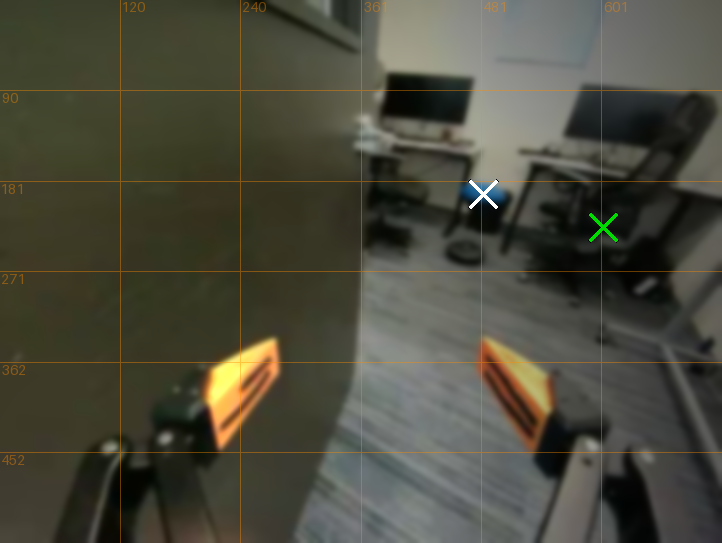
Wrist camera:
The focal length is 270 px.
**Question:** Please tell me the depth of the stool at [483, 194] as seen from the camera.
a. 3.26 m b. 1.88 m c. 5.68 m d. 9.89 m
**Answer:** b

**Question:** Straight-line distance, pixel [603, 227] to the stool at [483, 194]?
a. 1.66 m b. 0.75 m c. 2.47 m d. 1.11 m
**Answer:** b

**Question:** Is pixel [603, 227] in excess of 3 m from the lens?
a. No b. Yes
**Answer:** a

